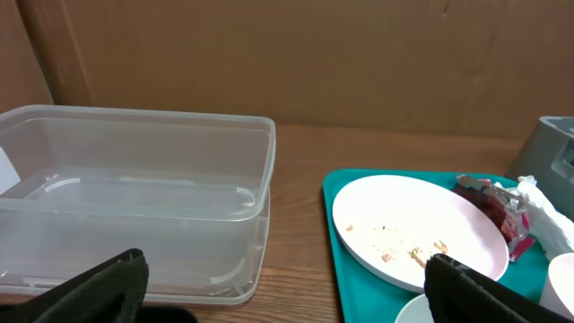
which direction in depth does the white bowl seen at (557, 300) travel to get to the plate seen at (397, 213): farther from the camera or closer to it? farther
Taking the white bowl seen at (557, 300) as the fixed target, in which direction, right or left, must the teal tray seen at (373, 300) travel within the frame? right
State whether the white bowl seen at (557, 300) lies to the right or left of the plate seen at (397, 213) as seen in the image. right
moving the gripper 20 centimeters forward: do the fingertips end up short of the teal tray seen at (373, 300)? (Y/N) N
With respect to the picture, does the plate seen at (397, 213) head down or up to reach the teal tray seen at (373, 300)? down
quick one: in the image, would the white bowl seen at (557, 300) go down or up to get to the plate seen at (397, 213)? up
